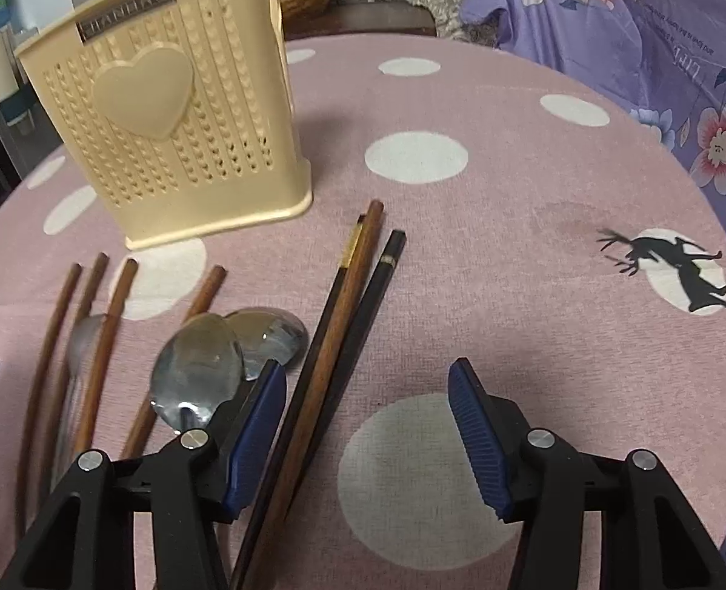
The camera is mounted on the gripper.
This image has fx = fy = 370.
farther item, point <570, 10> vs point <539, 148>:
Point <570, 10>
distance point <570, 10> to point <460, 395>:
67 centimetres
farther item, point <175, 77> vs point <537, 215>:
Point <537, 215>
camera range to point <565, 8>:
41 centimetres
